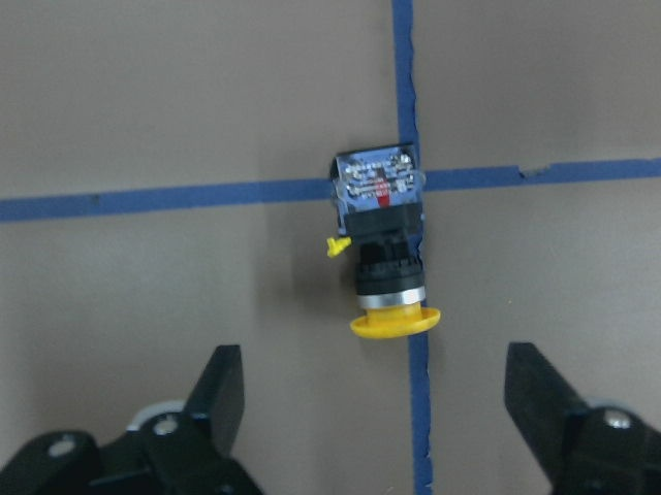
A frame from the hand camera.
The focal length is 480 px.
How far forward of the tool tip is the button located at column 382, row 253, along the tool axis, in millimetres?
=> 47mm
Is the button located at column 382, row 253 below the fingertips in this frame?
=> no
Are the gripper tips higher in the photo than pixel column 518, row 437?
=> yes
